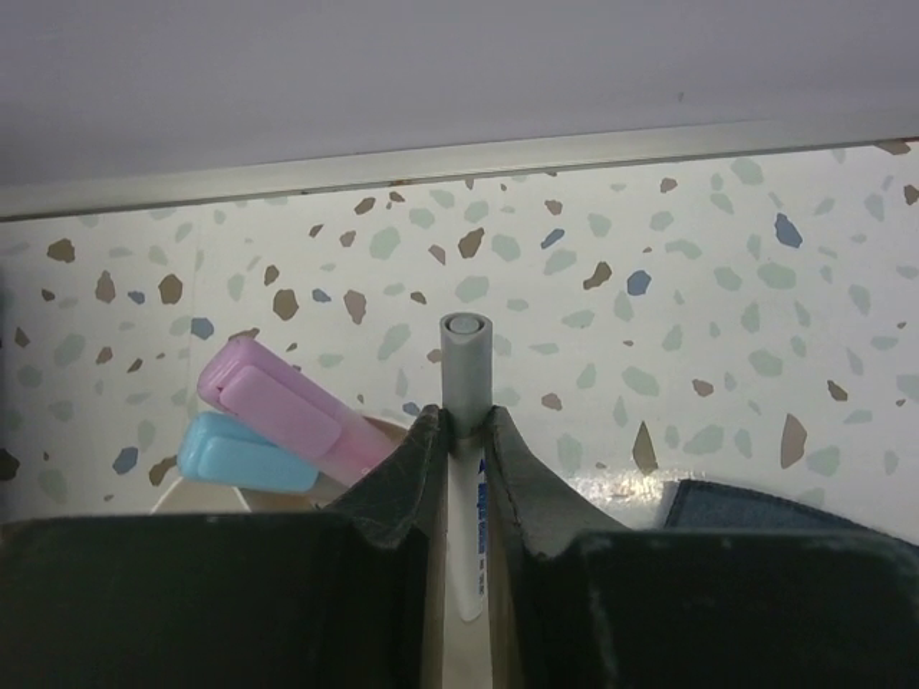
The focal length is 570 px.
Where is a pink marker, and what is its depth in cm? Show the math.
Position in the image: (250, 383)
Opposite edges: (276, 443), (315, 384)
Size in the image = √((315 - 276)² + (443 - 384)²) = 71 px
Real size ≈ 2.2 cm
Distance from the camera = focal length × real size / size in the image = 570 × 2.2 / 71 = 17.7 cm
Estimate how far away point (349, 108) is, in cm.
32.6
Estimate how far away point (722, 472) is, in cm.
28.2
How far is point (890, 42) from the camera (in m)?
0.304
